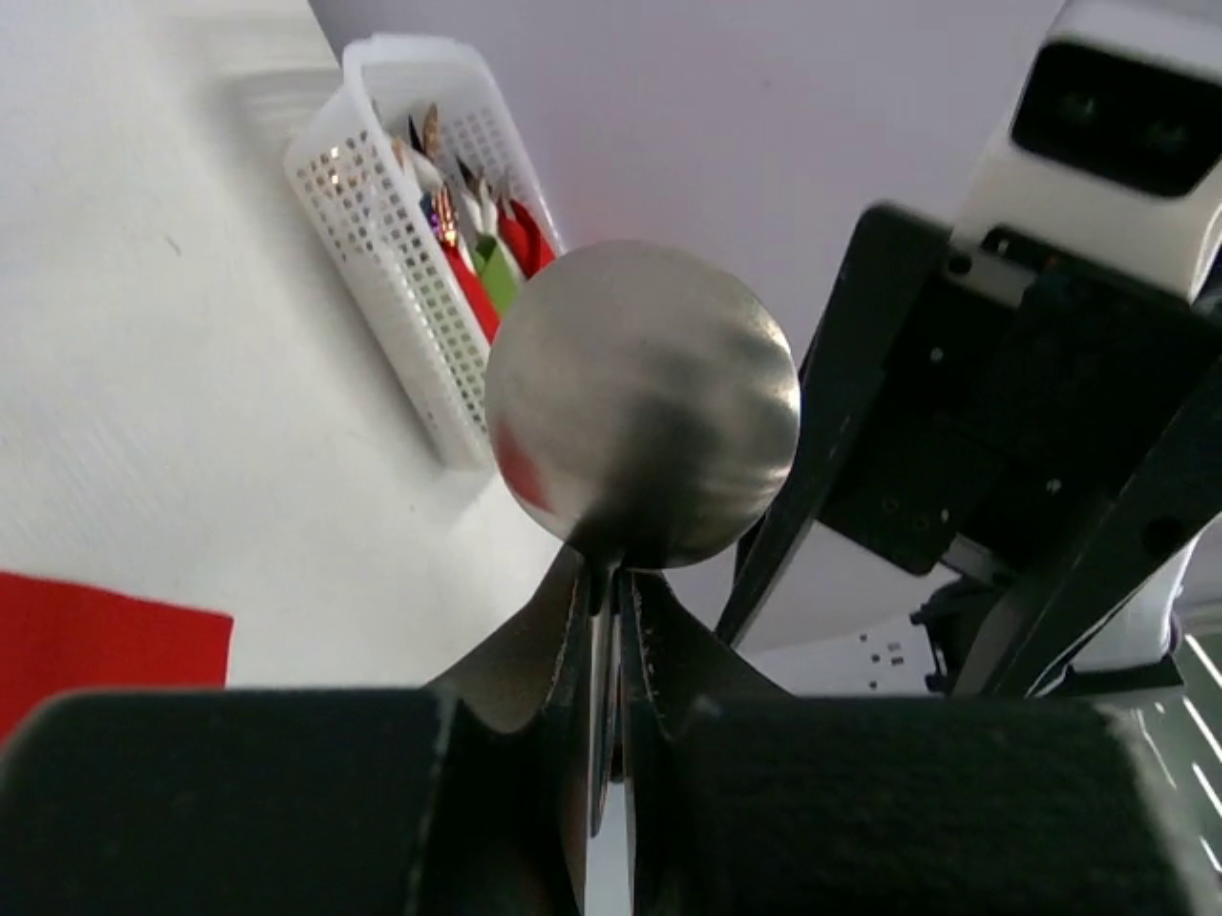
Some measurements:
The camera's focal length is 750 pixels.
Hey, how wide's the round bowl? Approximately 0.048 m
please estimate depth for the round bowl Approximately 0.108 m
